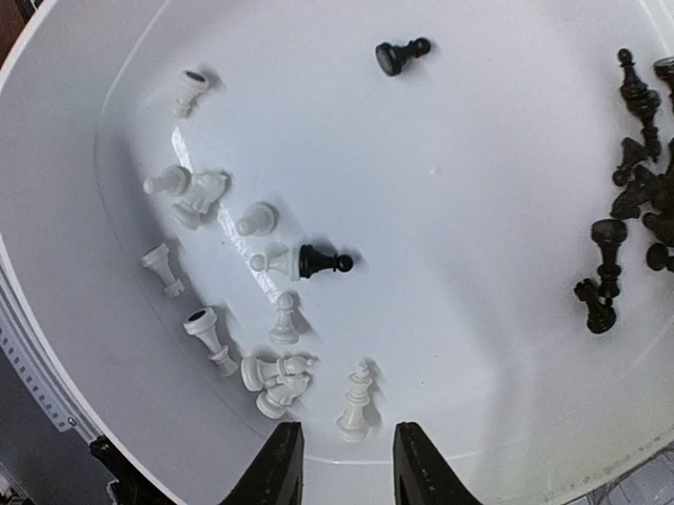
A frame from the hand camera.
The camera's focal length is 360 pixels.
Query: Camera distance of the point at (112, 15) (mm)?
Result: It's about 103 millimeters away.
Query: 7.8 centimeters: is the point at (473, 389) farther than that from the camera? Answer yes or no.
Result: Yes
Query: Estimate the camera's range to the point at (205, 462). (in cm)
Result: It's about 15.2 centimeters away.
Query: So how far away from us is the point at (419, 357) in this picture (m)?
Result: It's roughly 0.178 meters from the lens.
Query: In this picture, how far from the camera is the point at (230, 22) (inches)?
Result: It's about 5.7 inches away.
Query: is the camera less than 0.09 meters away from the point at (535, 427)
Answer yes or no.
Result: No
